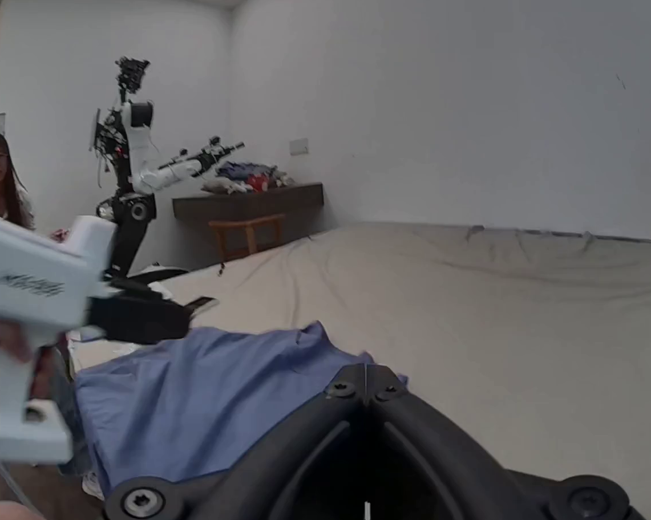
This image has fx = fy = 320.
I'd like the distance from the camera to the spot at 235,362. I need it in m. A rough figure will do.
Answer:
around 0.5m
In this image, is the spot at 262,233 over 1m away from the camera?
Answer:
yes
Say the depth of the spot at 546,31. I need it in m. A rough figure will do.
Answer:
around 0.9m
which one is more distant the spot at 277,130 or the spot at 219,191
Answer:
the spot at 277,130
